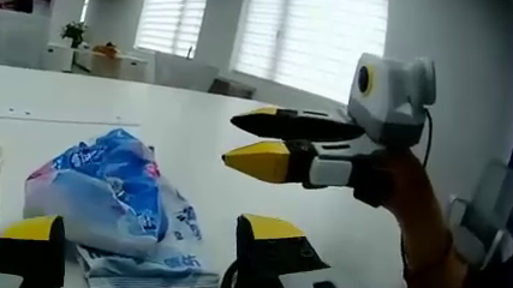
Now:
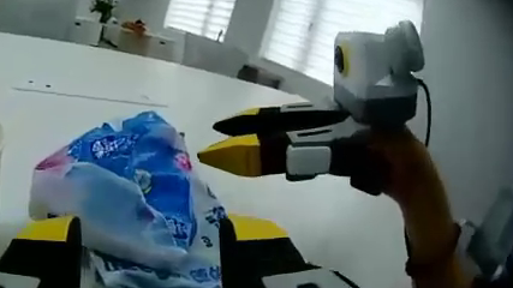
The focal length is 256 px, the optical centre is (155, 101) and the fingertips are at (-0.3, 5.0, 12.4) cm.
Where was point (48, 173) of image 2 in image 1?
[38, 181]
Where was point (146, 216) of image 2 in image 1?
[119, 212]
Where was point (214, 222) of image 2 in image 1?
[185, 219]
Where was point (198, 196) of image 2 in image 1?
[168, 198]
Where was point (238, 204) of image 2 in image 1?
[206, 204]
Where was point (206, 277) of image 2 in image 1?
[177, 264]
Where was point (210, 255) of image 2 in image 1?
[181, 245]
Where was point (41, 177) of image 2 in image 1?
[32, 184]
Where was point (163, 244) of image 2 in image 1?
[136, 234]
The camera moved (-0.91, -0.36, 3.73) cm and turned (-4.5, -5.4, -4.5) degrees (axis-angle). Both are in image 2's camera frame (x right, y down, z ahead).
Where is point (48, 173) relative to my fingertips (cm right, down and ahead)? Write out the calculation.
Match in image 1: (38, 181)
Lens distortion: too large to triangulate
Depth ≈ 13.0 cm
Right of the camera ≈ -5.9 cm
Down from the camera ≈ 4.0 cm
Offset = (right, down, depth) - fingertips = (-5.9, 4.0, 13.0) - (-0.3, 5.0, 12.4) = (-5.6, -1.0, 0.6) cm
Would the fingertips close on that exact spot? no
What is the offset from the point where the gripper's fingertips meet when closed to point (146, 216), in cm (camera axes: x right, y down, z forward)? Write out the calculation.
Match in image 1: (119, 212)
Lens distortion: small
Without the rotation = (119, 212) rotated by (4.5, 5.4, 4.5) degrees = (137, 186)
Shift in y = 186 - 216 = -30 px
Pixels from centre = 186 - 101 = 85 px
Depth = (focal length × move down - pixels from centre × move ahead) / shift = (256 × (-0.36) - 85 × 3.73) / (-30) = (-92.16 - 317.05) / (-30) = -409.21 / (-30) = 13.6 cm
Right of the camera ≈ -0.5 cm
Down from the camera ≈ 6.6 cm
Offset = (right, down, depth) - fingertips = (-0.5, 6.6, 13.6) - (-0.3, 5.0, 12.4) = (-0.2, 1.6, 1.2) cm
Would the fingertips close on that exact spot? maybe
